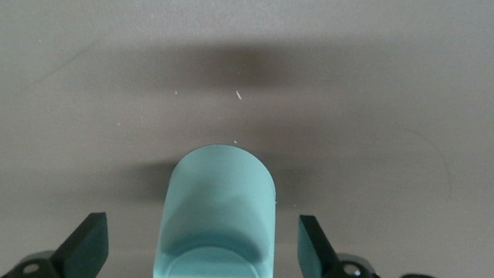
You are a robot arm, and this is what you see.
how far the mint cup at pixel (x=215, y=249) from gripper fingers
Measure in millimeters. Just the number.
24

